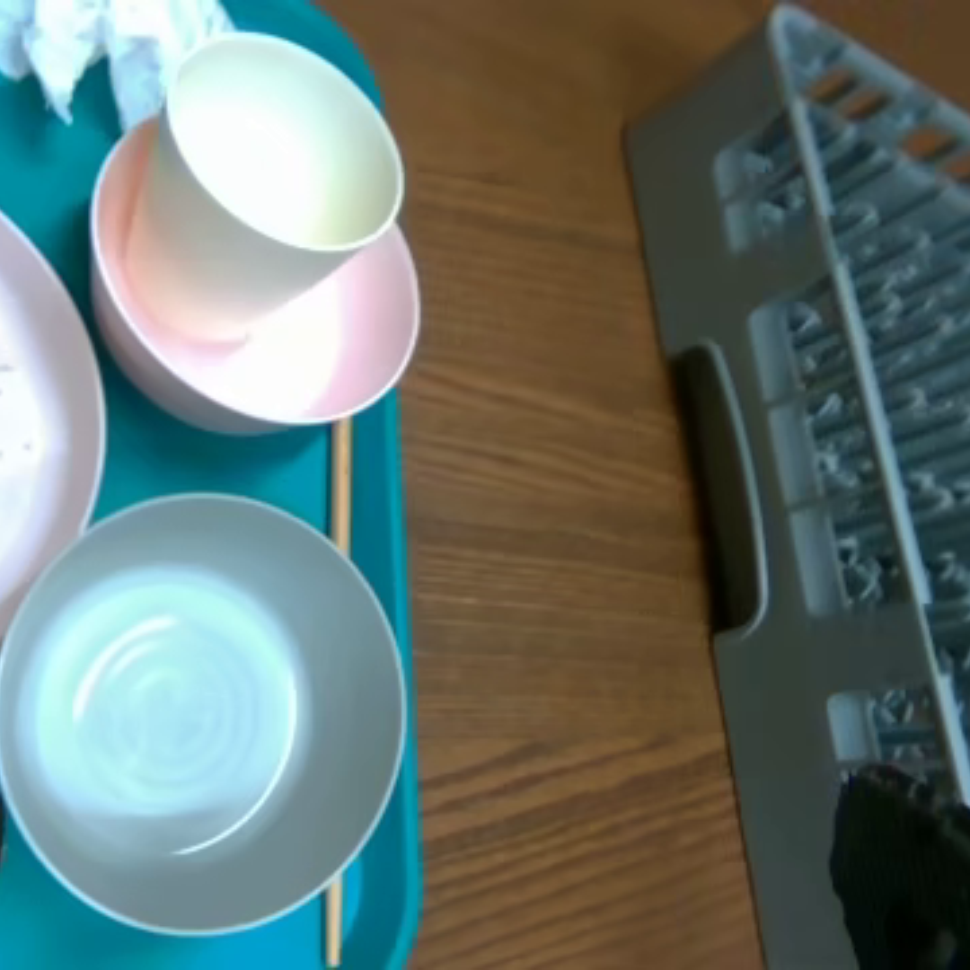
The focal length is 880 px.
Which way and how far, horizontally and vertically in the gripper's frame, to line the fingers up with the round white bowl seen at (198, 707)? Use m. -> It's 0.071 metres left and 0.116 metres down in the gripper's frame.
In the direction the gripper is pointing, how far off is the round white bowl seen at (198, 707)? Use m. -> It's 0.152 metres.
